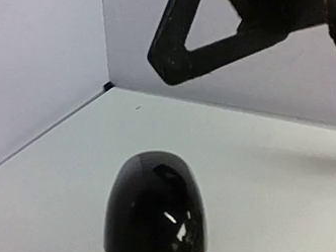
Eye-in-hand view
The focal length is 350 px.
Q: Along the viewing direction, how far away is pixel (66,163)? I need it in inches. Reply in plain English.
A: The estimated depth of pixel (66,163) from the camera is 25.4 in.
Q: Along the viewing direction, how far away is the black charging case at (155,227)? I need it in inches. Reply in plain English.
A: The estimated depth of the black charging case at (155,227) from the camera is 2.7 in.
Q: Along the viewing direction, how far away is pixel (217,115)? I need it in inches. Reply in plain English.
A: The estimated depth of pixel (217,115) from the camera is 31.4 in.
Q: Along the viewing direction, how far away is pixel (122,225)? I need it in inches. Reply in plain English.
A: The estimated depth of pixel (122,225) from the camera is 2.8 in.
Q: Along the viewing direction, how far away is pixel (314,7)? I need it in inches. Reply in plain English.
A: The estimated depth of pixel (314,7) from the camera is 5.5 in.
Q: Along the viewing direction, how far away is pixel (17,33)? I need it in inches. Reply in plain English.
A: The estimated depth of pixel (17,33) from the camera is 25.1 in.
